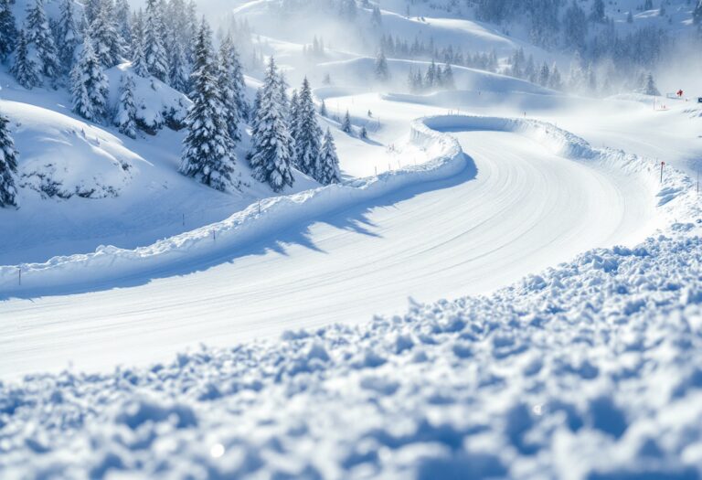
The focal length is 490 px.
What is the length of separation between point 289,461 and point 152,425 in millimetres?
1697

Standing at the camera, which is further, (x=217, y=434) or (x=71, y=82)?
(x=71, y=82)

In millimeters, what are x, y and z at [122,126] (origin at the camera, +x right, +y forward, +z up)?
(-17876, 38031, 8849)

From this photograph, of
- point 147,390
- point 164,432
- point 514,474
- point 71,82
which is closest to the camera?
point 514,474

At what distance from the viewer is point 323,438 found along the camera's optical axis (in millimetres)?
4891

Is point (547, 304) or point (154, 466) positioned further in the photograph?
point (547, 304)

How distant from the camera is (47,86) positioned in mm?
51656

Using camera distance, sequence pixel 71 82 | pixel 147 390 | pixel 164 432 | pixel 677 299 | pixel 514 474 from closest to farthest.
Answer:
pixel 514 474, pixel 164 432, pixel 147 390, pixel 677 299, pixel 71 82

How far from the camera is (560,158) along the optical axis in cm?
2844

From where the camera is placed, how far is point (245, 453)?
474cm

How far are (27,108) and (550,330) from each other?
33.0 m

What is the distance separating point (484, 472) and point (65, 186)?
27849 millimetres

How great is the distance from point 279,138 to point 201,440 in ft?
112

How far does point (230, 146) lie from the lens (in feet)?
117

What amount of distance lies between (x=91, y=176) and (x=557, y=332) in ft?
88.7

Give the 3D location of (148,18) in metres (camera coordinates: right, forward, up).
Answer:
(-20.69, 49.78, 22.61)

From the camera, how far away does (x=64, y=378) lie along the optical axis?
6.82 metres

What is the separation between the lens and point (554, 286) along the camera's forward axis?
367 inches

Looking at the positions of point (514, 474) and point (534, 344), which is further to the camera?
point (534, 344)

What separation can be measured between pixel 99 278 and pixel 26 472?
27.2 feet

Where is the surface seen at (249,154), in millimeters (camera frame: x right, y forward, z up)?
(-8618, 41562, 7331)

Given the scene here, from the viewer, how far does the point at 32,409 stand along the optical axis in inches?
237

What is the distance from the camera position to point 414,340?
6.97 m
